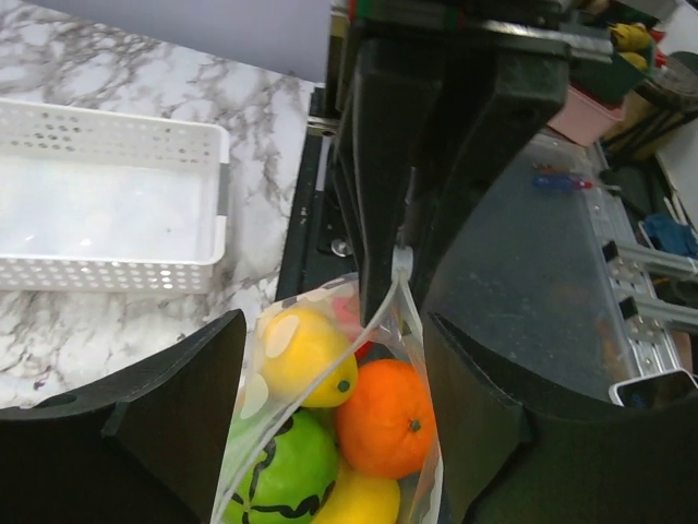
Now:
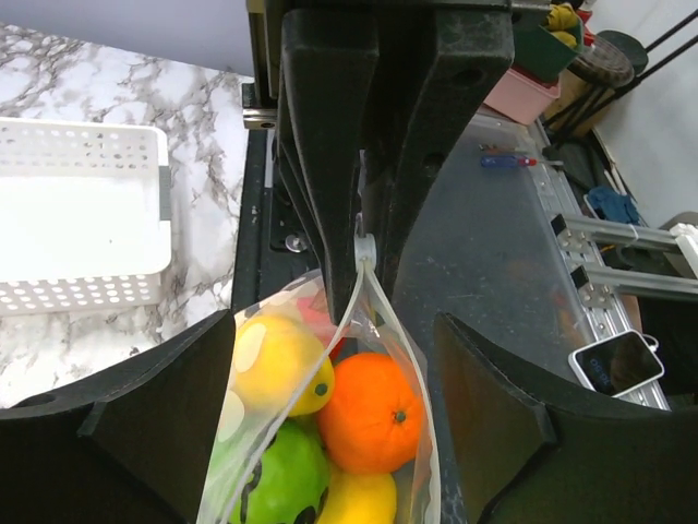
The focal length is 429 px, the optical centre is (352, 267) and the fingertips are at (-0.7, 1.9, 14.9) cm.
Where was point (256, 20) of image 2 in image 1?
[335, 41]
